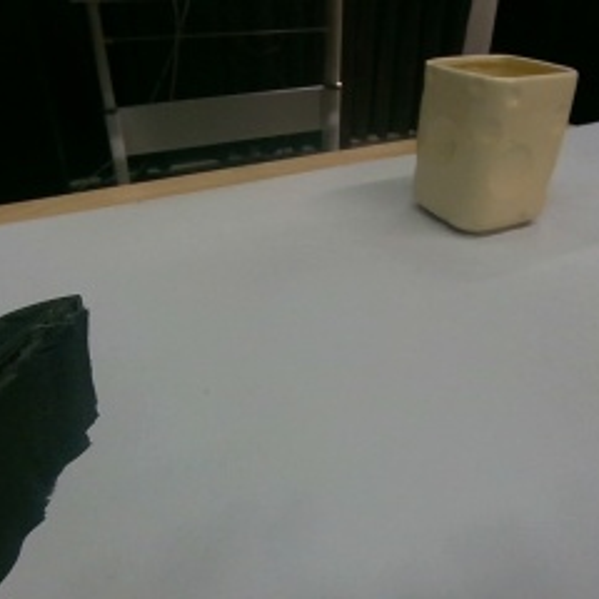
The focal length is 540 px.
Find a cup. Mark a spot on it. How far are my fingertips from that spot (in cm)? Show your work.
Where the fingertips would meet: pixel (353, 336), depth ≈ 11.4 cm
Cup: pixel (495, 101), depth ≈ 34.4 cm
Forward = object depth - fingertip depth = 34.4 - 11.4 = 23.0 cm
Right of the fingertips ≈ 11.1 cm
Down from the fingertips ≈ -13.5 cm
Total distance = sqrt(forward^2 + right^2 + down^2) = sqrt(23.0^2 + 11.1^2 + (-13.5)^2) = 28.9 cm
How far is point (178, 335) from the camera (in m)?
0.296
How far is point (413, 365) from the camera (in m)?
0.276
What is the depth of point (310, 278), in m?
0.348
